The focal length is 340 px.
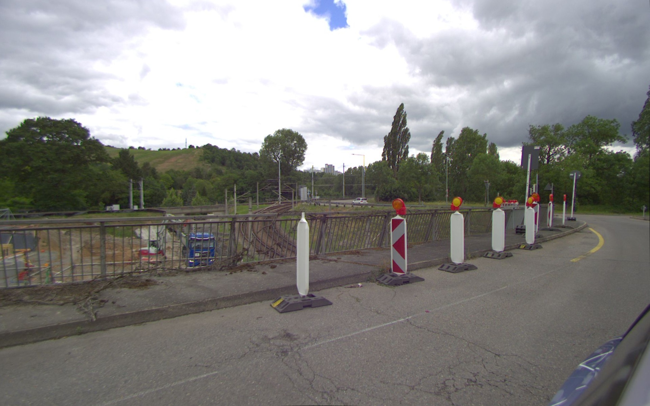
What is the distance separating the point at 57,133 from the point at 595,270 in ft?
287

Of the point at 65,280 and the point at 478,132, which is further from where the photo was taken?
the point at 478,132

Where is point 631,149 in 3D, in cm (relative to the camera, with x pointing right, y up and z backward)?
(5254, 813, -5687)

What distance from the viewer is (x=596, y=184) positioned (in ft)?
179

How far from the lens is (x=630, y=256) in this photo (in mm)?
8472

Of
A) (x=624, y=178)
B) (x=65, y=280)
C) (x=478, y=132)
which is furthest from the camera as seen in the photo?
(x=478, y=132)

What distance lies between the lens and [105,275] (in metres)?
30.4

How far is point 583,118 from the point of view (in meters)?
62.0

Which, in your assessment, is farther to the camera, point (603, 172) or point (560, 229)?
point (603, 172)

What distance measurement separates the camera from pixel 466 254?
7263 mm

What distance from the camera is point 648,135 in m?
60.7

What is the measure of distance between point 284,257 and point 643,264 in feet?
99.3

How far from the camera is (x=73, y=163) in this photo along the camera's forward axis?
237ft

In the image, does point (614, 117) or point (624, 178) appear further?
point (614, 117)

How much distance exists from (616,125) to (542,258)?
71.6 metres

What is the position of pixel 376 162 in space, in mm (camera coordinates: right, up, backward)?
(11913, 7555, -71770)

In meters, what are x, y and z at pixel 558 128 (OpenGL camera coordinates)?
(44.45, 12.66, -62.82)

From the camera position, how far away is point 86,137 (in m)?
70.6

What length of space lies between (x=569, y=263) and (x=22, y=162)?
84.9 m

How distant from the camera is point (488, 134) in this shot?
260 ft

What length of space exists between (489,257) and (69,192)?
9068 cm

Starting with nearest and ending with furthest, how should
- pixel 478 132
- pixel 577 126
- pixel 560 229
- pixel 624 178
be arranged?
pixel 560 229
pixel 624 178
pixel 577 126
pixel 478 132

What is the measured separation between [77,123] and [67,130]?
13.4 ft
